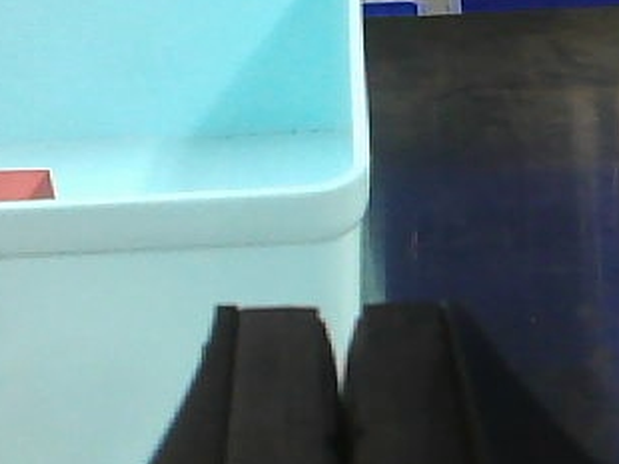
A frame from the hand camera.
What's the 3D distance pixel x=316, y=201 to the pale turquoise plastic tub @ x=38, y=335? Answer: I'd say 8 cm.
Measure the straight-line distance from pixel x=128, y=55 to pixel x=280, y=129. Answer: Best guess: 8 cm.
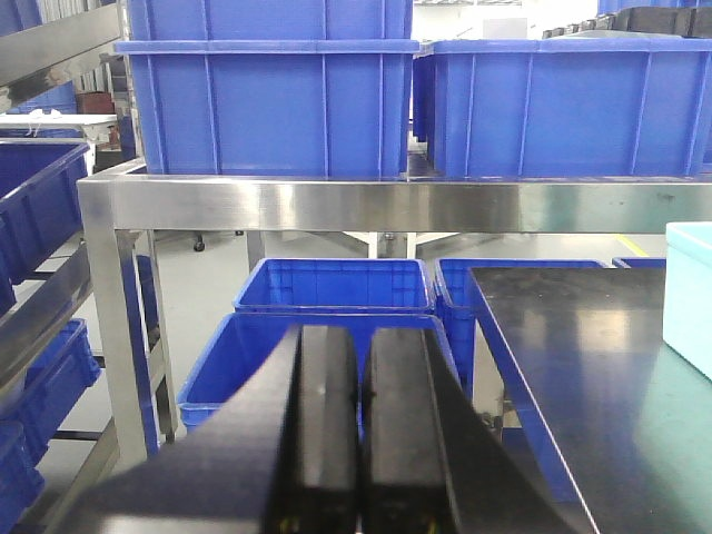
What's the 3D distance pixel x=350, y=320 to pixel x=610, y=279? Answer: I'd say 65 cm.
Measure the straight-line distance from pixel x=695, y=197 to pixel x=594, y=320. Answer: Best guess: 23 cm.
